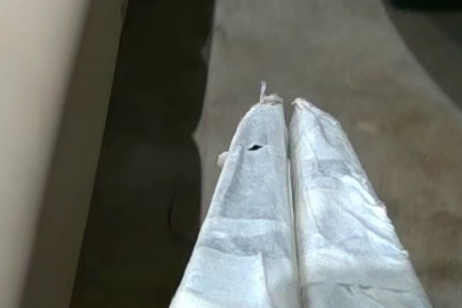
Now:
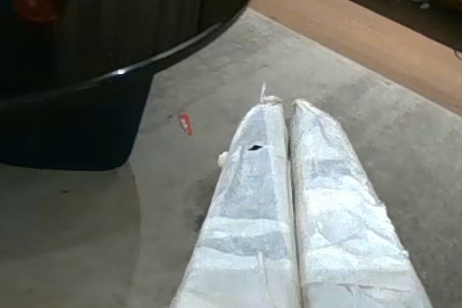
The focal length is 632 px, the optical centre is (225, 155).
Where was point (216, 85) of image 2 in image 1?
out of view
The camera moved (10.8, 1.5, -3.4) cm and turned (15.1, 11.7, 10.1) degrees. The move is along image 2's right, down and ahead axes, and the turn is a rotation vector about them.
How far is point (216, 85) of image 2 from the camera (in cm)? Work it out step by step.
Match in image 1: out of view, so can't triangulate
Depth by eye ≈ 138.7 cm
